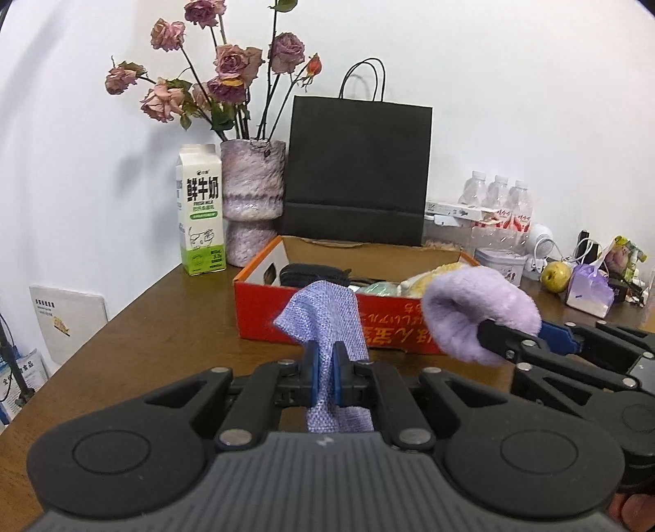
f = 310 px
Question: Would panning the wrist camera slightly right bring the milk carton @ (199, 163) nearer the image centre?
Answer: no

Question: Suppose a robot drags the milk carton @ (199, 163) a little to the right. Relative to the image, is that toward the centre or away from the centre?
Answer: toward the centre

